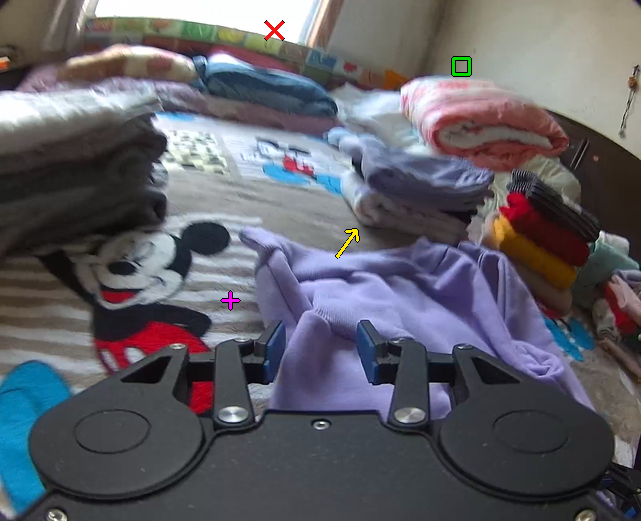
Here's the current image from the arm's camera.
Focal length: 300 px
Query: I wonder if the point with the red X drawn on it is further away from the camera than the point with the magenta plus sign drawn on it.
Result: yes
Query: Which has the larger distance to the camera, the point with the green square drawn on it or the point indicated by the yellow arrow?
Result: the point with the green square drawn on it
